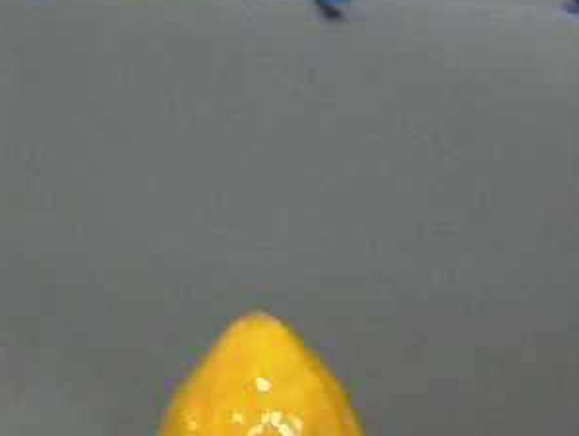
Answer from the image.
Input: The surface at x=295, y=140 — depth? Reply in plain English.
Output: From the viewpoint of this photo, the surface at x=295, y=140 is 24.5 cm away.
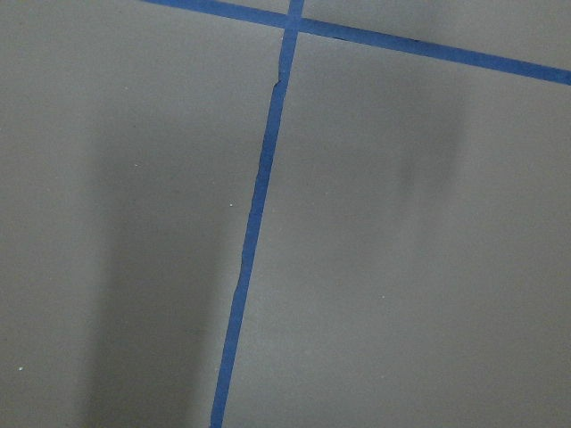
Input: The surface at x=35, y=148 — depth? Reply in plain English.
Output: From the viewpoint of this photo, the surface at x=35, y=148 is 31.4 cm away.
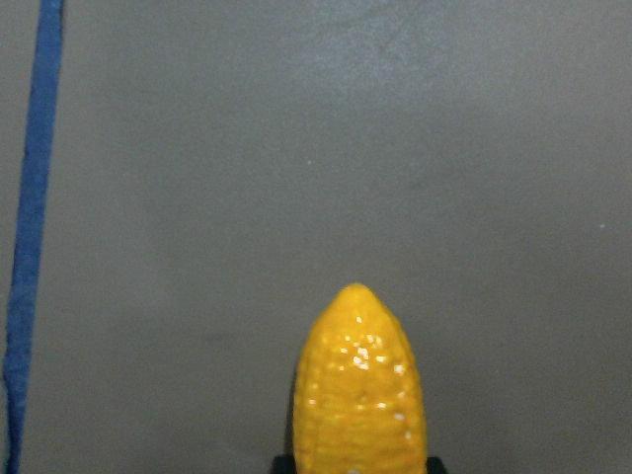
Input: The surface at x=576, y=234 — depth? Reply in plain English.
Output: From the viewpoint of this photo, the surface at x=576, y=234 is 16.3 cm away.
